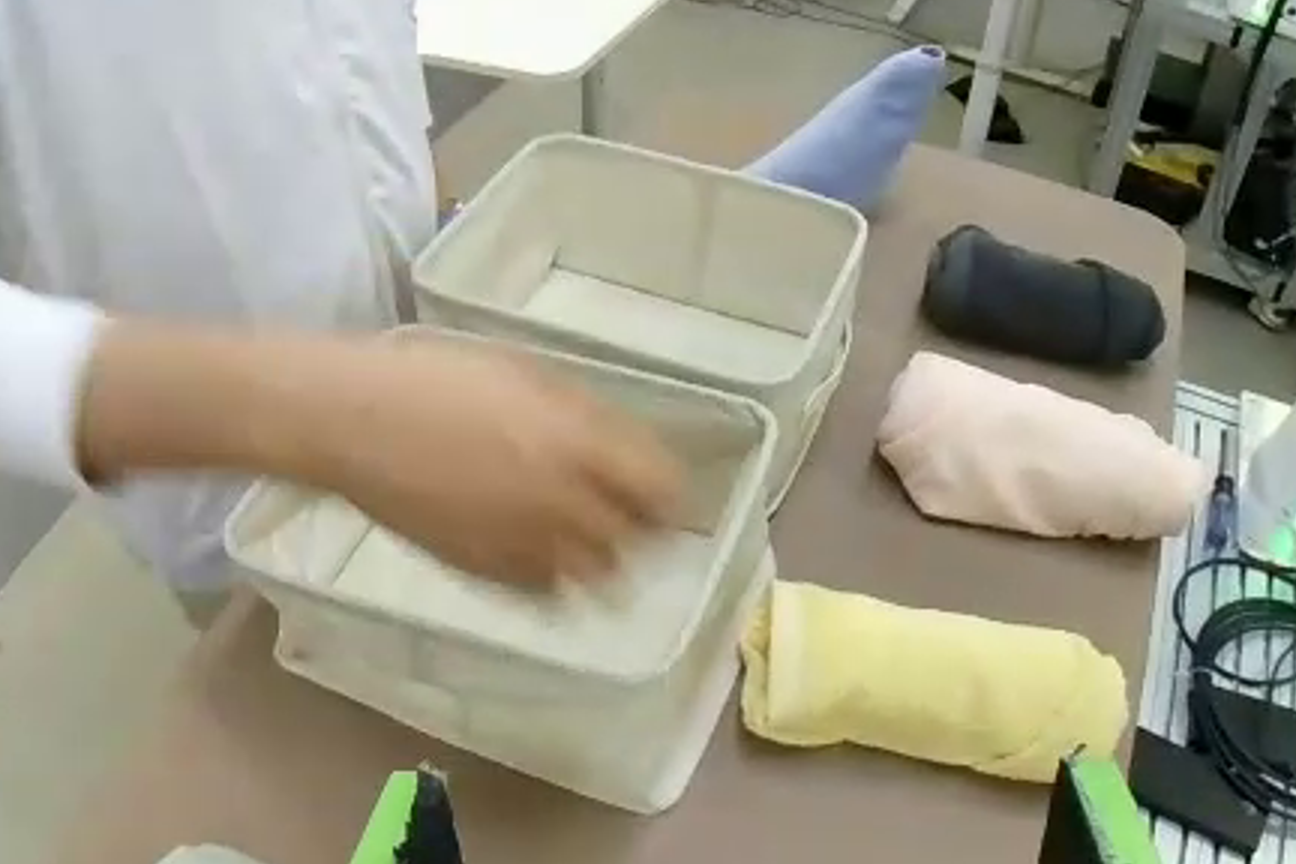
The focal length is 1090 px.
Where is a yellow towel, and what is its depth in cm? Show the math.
Position in the image: (946, 688)
Endpoints: (743, 655), (1125, 719)
Span in the image = sqrt((1125 - 743)^2 + (719 - 655)^2) = 387 px
Real span: about 23.7 cm
Distance = focal length * real span / span in the image = 1090 * 23.7 / 387 = 66.8 cm
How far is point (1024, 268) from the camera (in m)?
0.868
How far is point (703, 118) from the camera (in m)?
1.127
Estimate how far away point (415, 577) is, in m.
0.708
